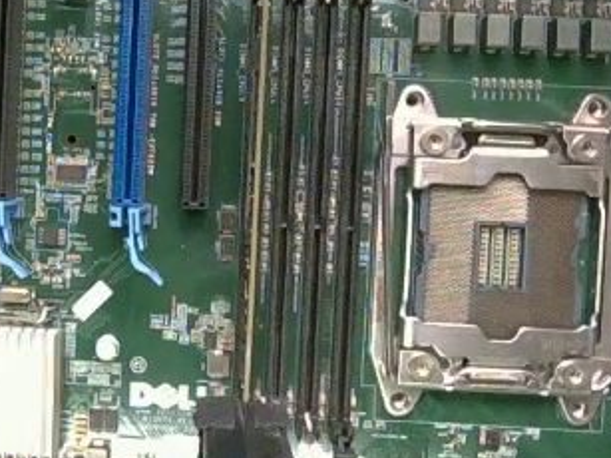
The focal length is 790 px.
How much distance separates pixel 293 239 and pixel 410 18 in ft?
0.257

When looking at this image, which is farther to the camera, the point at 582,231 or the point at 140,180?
the point at 582,231

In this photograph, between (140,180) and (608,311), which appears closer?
(140,180)

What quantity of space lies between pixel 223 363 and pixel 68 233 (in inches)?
2.53

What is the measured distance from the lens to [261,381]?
25.1cm

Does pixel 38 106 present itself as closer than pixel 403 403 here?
Yes

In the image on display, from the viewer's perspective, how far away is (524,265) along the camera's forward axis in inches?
10.09

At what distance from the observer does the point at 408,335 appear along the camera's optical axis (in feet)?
0.825

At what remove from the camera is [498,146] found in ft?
0.822

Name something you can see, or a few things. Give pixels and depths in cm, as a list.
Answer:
- empty metal-framed processor socket [498,253]: 25.7 cm
- motherboard [152,84]: 24.2 cm

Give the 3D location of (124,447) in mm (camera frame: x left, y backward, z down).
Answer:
(58, -250, 70)

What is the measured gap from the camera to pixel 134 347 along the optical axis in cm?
24.8

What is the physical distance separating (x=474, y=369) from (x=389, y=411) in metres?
0.029

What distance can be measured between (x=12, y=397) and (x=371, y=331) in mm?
114

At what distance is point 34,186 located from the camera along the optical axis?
241mm

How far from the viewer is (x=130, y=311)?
24.7 cm

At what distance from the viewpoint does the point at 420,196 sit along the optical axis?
251 mm

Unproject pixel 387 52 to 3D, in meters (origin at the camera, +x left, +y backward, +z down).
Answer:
(-0.025, -0.249, -0.055)
